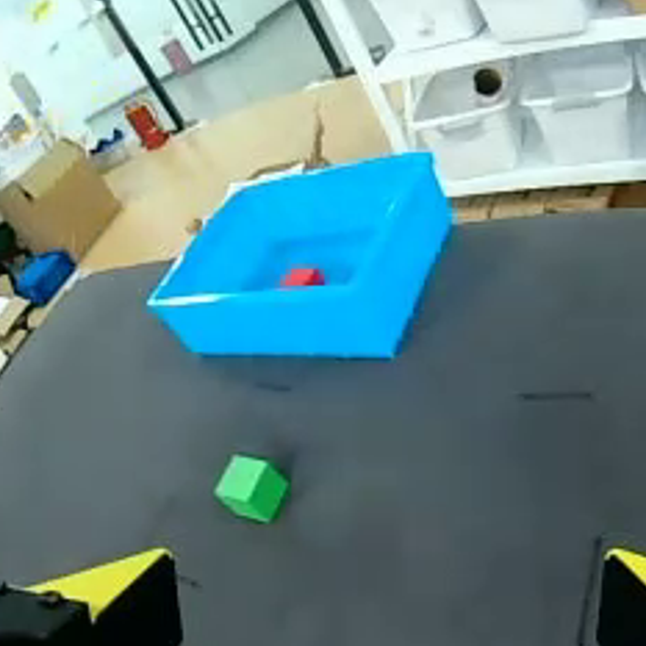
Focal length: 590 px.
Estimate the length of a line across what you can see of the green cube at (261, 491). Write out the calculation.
Actual span ≈ 4.7 cm
Edge pixels: (220, 471), (285, 503)
Span in the image = √((285 − 220)² + (503 − 471)²) = 72 px
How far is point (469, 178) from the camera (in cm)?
166.9
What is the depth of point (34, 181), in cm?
258.6
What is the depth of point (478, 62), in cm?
133.8
